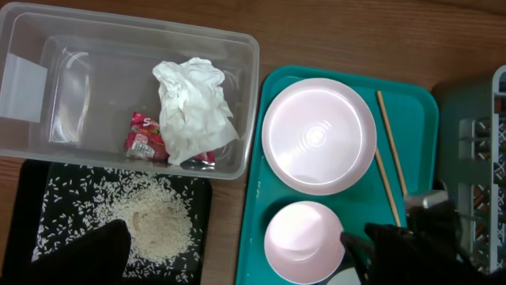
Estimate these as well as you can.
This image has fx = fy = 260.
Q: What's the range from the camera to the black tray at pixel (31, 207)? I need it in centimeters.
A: 38.4 centimeters
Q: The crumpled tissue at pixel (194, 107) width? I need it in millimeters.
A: 98 millimeters
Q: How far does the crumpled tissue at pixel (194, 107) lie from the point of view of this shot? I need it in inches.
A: 14.7 inches
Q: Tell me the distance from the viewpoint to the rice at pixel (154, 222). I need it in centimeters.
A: 39.6 centimeters
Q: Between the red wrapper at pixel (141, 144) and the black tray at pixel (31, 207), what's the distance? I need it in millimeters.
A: 197 millimeters
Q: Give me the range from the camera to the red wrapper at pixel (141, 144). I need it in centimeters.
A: 37.5 centimeters
